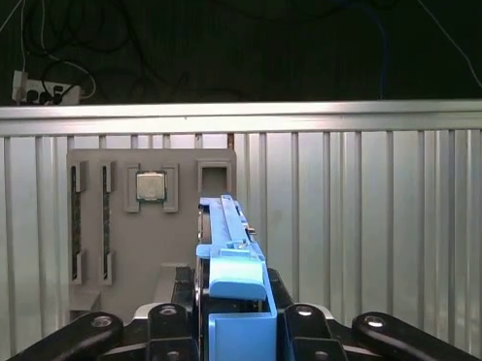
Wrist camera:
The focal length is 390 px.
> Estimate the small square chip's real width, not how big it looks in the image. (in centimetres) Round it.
3
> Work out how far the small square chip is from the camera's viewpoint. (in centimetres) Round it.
46
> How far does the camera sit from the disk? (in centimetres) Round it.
12
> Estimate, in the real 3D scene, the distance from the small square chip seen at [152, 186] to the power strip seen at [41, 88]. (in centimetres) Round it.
97
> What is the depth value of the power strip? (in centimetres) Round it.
127
